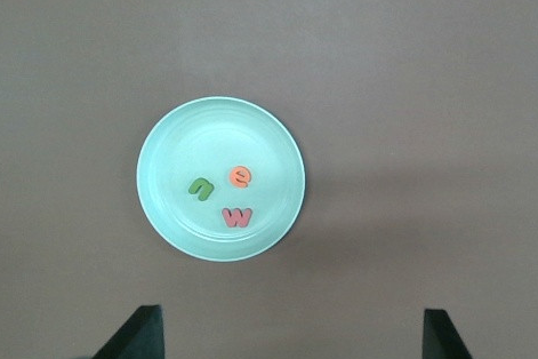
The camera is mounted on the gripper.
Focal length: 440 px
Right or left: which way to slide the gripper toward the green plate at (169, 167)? left
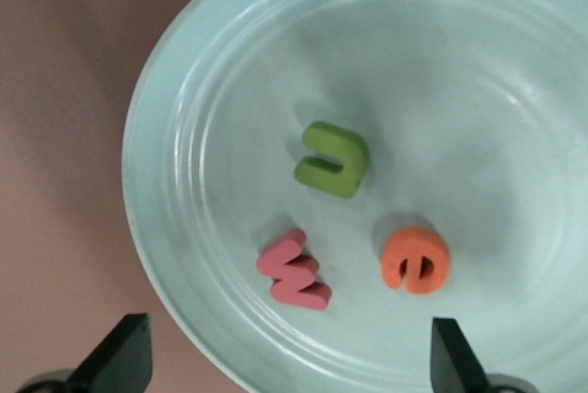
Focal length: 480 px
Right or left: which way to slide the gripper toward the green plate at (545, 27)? right
